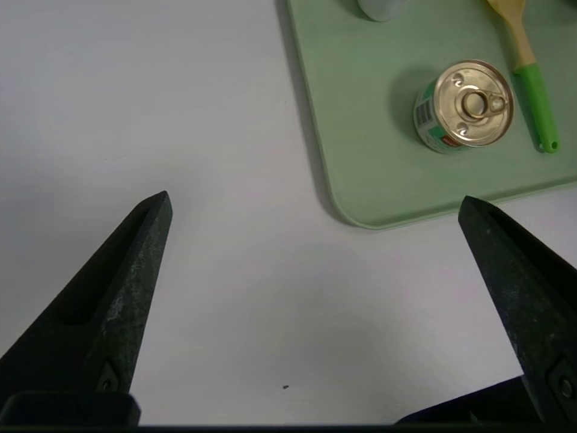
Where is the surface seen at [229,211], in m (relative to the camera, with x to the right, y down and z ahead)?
(-0.042, -0.004, 0.280)

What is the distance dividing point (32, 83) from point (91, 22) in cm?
6.0

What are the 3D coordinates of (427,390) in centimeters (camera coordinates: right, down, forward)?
(10.7, 13.4, 29.7)

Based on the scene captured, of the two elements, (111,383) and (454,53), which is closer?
(111,383)

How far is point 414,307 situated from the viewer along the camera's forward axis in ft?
0.99

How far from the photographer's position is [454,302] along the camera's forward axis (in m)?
0.31

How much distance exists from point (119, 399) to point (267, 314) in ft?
0.73

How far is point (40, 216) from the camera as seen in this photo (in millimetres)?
255

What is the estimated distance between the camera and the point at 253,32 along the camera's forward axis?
0.29m

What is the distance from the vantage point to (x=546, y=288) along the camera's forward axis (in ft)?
0.27

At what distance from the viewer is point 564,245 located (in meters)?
0.33

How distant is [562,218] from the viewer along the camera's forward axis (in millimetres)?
334

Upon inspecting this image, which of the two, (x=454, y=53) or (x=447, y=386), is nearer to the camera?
(x=447, y=386)

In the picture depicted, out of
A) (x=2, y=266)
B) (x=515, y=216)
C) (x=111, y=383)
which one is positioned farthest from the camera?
(x=515, y=216)

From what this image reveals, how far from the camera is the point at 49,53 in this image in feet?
0.87

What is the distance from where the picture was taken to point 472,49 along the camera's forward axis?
1.079ft

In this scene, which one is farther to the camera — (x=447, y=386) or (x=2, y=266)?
(x=447, y=386)

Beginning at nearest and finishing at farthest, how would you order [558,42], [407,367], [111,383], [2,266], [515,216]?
1. [111,383]
2. [2,266]
3. [407,367]
4. [515,216]
5. [558,42]

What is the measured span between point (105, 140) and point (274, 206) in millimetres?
128

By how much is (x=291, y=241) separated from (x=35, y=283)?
175 millimetres

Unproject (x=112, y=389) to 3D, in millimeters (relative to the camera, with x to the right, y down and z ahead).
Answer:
(-35, 35, 77)

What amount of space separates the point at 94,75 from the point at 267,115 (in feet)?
0.41

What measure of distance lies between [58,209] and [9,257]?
0.141 ft
